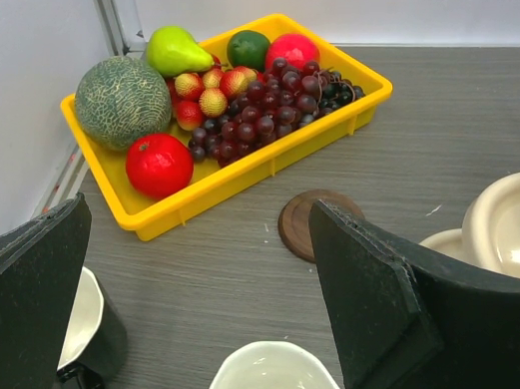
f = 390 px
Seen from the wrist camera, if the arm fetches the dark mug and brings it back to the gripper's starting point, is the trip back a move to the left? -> No
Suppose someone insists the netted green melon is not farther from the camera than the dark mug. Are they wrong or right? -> Wrong
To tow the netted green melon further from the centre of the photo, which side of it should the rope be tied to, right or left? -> Left
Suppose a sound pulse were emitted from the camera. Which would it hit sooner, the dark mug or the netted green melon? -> The dark mug
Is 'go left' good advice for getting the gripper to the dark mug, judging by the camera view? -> Yes
